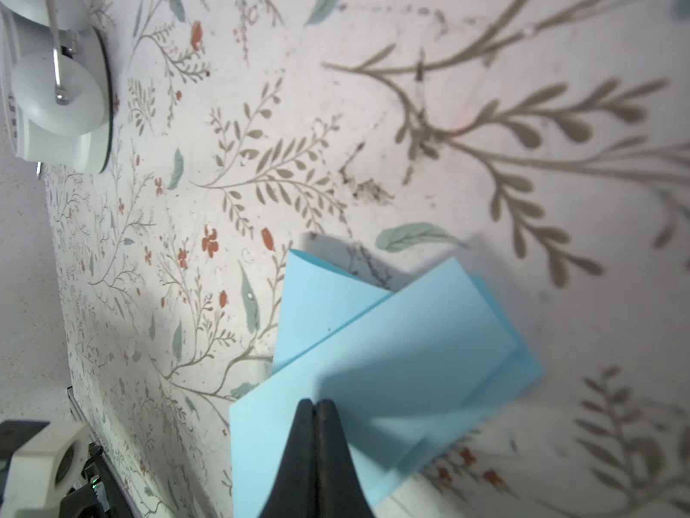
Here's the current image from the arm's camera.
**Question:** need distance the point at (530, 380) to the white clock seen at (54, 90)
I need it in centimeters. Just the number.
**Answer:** 28.4

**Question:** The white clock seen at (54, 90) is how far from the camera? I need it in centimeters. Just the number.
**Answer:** 17.0

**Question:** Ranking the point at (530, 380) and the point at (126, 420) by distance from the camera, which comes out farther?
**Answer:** point at (126, 420)

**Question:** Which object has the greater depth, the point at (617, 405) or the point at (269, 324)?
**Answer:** point at (269, 324)

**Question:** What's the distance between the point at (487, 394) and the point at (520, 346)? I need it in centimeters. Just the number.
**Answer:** 1.4

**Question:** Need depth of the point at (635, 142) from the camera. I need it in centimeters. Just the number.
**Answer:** 5.6

